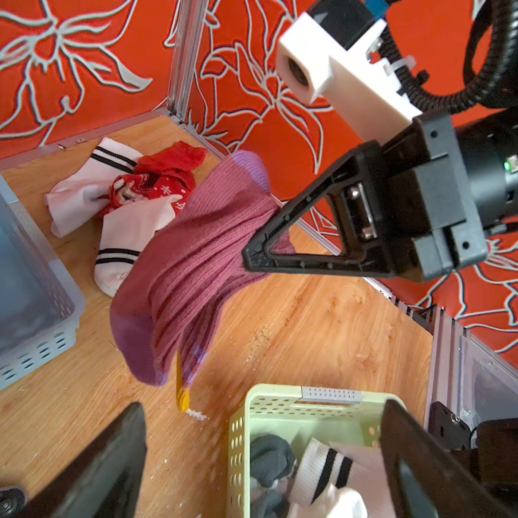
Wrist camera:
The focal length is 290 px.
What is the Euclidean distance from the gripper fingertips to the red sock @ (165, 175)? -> 44.0 centimeters
